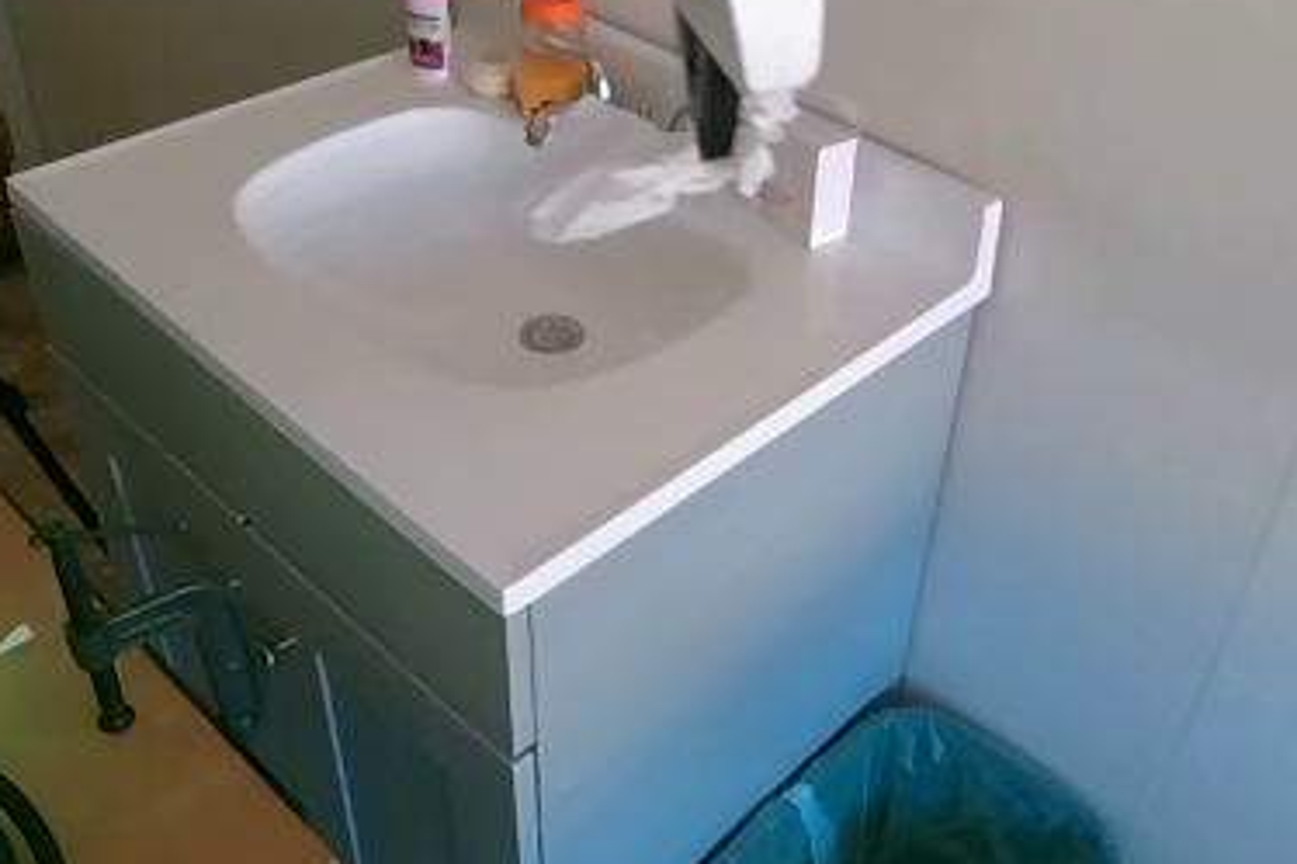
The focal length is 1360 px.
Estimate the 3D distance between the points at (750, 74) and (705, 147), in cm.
13.7
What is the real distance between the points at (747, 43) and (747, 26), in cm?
0.8
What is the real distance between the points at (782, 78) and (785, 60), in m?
0.009
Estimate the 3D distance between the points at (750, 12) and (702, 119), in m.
0.14
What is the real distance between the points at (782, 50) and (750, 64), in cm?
1.6
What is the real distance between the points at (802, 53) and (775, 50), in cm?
1.4
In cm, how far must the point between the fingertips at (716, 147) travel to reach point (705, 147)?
1.4
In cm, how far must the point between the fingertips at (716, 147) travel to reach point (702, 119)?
3.0
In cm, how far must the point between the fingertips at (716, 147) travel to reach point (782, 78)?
14.4
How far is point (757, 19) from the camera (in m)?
0.61
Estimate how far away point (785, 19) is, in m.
0.61
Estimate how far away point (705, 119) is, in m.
0.74
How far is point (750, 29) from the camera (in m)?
0.61
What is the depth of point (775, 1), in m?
0.61
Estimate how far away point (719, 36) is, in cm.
64.3
